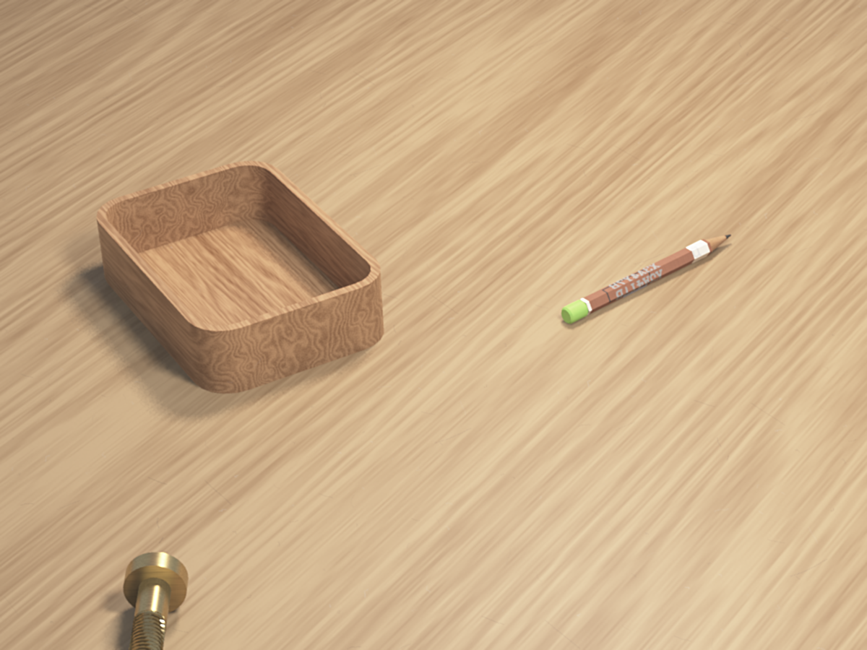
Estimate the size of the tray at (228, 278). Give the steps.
Real size ~ 13.4 cm
Edge pixels: (132, 310), (352, 237)
Size in the image = sqrt((352 - 132)**2 + (310 - 237)**2) = 232 px
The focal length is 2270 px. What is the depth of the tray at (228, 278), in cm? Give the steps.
Distance = focal length * real size / size in the image = 2270 * 13.4 / 232 = 131.1 cm
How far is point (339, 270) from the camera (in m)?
1.32
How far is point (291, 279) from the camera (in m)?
1.33
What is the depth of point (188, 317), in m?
1.24
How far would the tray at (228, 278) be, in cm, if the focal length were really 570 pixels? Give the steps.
Distance = focal length * real size / size in the image = 570 * 13.4 / 232 = 32.9 cm
